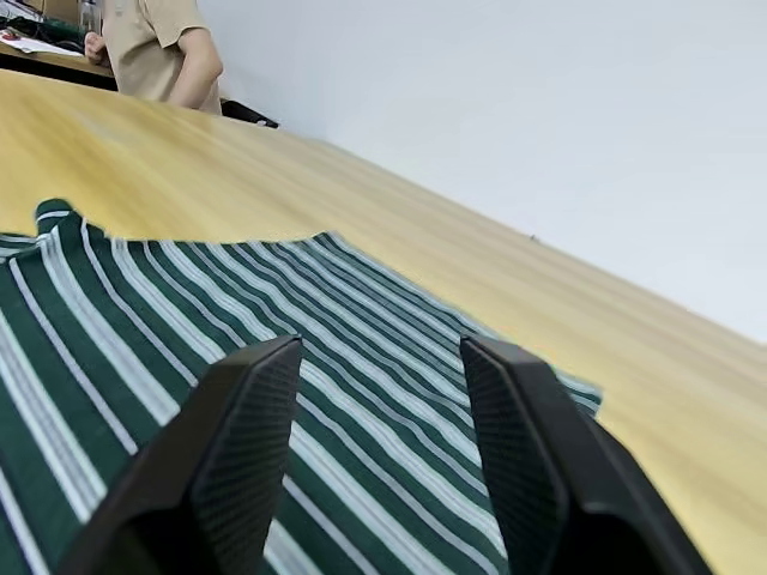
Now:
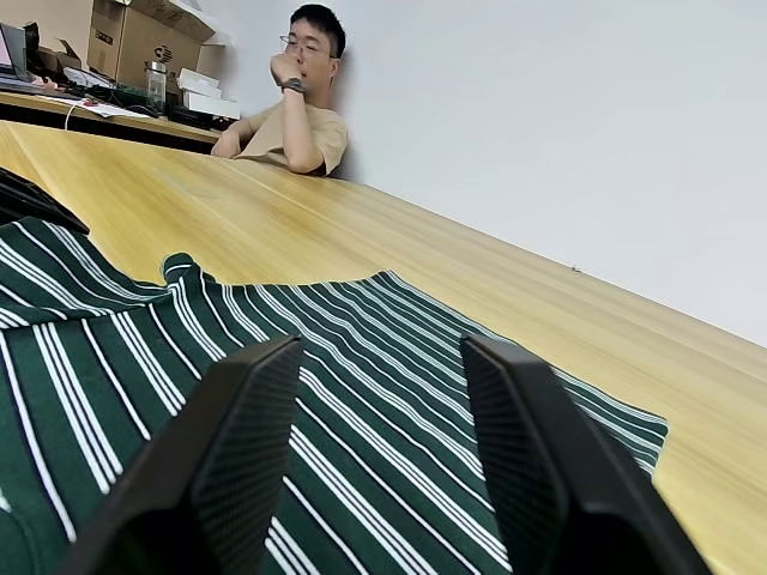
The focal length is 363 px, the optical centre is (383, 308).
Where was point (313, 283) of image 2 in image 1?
[240, 241]
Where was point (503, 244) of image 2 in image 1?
[464, 210]
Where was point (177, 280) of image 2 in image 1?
[50, 231]
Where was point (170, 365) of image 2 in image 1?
[27, 334]
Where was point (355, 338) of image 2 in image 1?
[277, 304]
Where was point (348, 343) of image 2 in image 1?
[269, 308]
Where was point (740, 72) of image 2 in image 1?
[708, 34]
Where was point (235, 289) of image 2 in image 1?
[132, 245]
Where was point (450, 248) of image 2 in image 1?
[405, 211]
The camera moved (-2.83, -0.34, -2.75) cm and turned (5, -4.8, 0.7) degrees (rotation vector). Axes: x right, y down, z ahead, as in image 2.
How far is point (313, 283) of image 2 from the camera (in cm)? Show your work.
In image 1: (240, 241)
Lens distortion: small
With the camera's turn undone = (240, 241) rotated by (-5, 4.8, -0.7) degrees = (275, 276)
Parallax in x = 275 - 313 = -38 px
Pixels from centre = 275 - 383 = -108 px
Depth = (focal length * move right - pixels from centre * move ahead) / parallax = (363 * (-2.83) - (-108) * (-2.75)) / (-38) = (-1027.29 - 297) / (-38) = -1324.29 / (-38) = 34.8 cm
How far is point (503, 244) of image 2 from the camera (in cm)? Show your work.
In image 1: (464, 210)
Lens distortion: small
With the camera's turn undone = (464, 210) rotated by (-5, 4.8, -0.7) degrees = (494, 240)
Parallax in x = 494 - 503 = -9 px, too small to triangulate
Depth by eye ~ 72.7 cm
